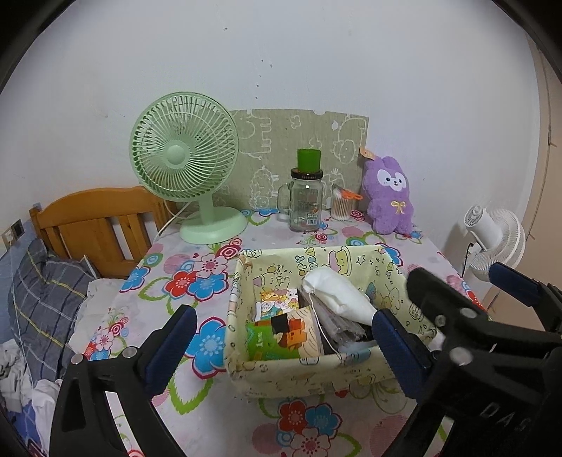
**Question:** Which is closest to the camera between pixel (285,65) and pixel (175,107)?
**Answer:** pixel (175,107)

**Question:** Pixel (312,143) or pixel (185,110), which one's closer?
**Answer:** pixel (185,110)

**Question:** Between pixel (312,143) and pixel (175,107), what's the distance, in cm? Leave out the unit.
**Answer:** 36

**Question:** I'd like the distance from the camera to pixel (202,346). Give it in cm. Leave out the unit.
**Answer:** 25

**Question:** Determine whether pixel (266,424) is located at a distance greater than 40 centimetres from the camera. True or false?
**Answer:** false

